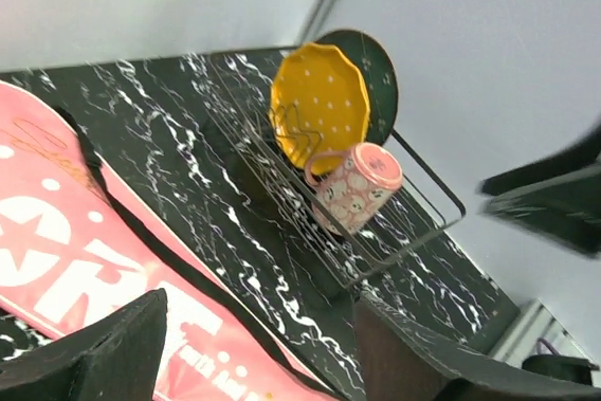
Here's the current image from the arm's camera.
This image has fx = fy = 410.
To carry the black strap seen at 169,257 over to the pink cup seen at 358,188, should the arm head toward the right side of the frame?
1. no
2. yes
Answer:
2.
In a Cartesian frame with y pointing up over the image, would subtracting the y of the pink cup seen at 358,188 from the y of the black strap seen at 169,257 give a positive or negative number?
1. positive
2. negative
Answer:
2.
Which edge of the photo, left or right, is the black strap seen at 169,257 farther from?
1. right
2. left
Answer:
1.
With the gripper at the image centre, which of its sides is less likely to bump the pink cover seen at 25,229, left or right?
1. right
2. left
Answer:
1.
